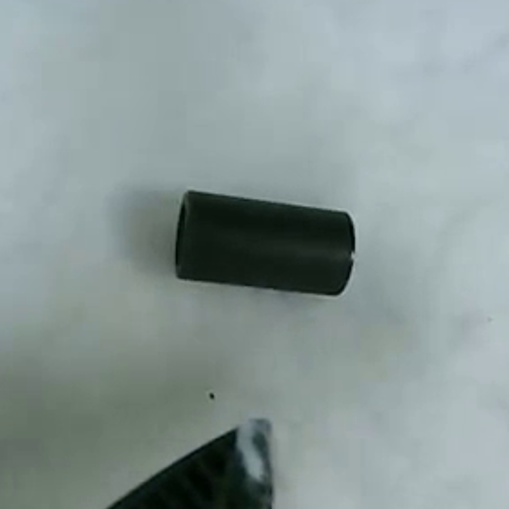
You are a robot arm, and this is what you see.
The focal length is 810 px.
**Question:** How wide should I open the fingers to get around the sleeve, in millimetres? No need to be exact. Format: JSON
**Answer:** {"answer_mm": 18}

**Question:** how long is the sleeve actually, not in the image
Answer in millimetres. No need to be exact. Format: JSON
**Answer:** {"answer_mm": 37}

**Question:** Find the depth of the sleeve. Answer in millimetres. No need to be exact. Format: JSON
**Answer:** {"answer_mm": 163}

